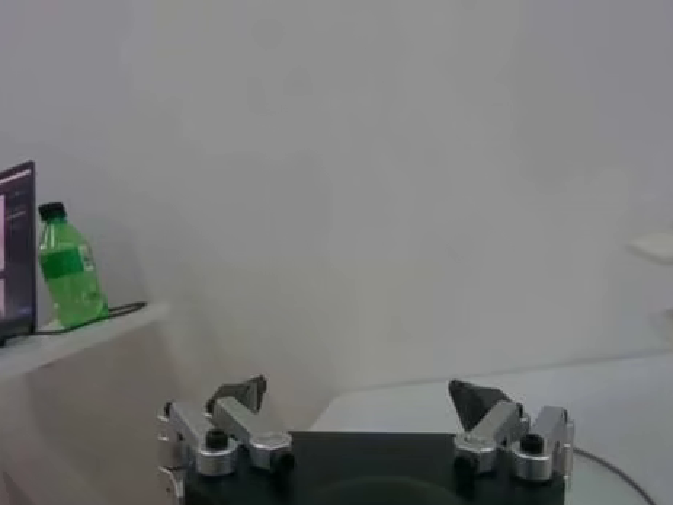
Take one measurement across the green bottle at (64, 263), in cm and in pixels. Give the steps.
Physical size: about 6.6 cm
Edges: (41, 271), (92, 255)
Size in the image = sqrt((92 - 41)^2 + (271 - 255)^2) = 53 px
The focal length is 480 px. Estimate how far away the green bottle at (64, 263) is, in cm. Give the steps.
Depth = focal length * physical size / size in the image = 480 * 6.6 / 53 = 59.8 cm
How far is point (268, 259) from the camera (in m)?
0.757
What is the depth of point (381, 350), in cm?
71.7
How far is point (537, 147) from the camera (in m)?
0.599
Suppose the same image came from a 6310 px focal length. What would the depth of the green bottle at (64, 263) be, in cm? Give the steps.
Depth = focal length * physical size / size in the image = 6310 * 6.6 / 53 = 785.8 cm
